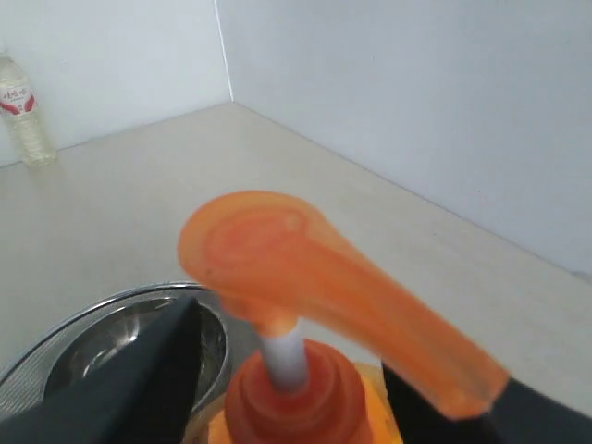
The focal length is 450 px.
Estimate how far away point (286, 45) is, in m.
0.827
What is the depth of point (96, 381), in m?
0.076
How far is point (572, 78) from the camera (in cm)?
42.6
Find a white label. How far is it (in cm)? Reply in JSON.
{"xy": [17, 101], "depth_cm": 83.1}
